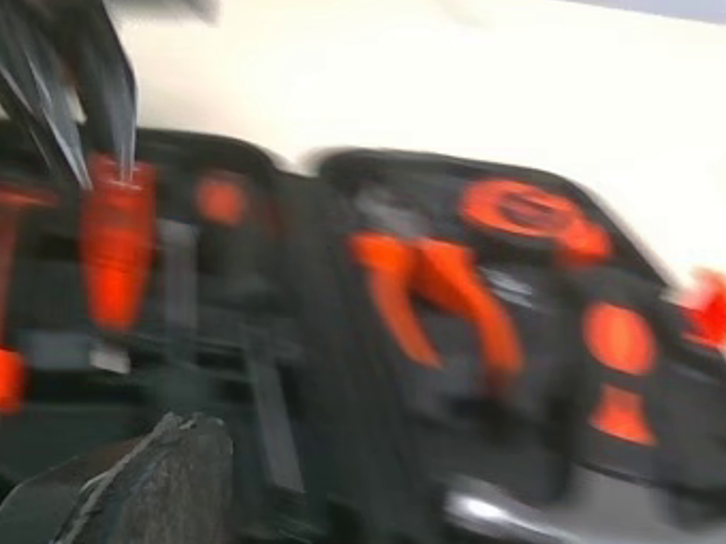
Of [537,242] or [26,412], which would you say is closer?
[26,412]

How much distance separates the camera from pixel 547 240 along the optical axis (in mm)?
341

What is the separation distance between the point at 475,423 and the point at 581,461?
1.43 inches

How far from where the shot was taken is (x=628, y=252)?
0.35 metres

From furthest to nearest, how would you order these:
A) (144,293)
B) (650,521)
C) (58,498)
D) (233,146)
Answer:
(233,146)
(144,293)
(650,521)
(58,498)

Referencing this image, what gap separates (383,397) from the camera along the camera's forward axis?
9.95 inches

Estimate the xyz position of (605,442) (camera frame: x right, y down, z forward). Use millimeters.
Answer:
(72, 50, 239)

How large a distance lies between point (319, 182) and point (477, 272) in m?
0.08

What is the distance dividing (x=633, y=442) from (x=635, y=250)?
0.13 metres

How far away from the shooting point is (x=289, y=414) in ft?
0.81

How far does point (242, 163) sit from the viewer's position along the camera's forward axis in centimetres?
36.0

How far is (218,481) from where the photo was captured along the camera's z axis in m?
0.10

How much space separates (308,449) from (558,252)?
0.15 meters

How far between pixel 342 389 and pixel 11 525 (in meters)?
0.18

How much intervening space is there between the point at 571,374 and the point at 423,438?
0.192 feet

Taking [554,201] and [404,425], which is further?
[554,201]

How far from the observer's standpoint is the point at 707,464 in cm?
24.8

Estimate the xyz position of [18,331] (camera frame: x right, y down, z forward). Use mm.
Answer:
(-100, 18, 259)

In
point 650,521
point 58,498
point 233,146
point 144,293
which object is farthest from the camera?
point 233,146

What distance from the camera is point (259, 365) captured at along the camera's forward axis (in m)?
0.26

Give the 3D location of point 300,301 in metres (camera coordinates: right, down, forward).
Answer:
(-0.021, 0.010, 0.287)

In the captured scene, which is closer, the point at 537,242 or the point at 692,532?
the point at 692,532

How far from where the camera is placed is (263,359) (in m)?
0.26
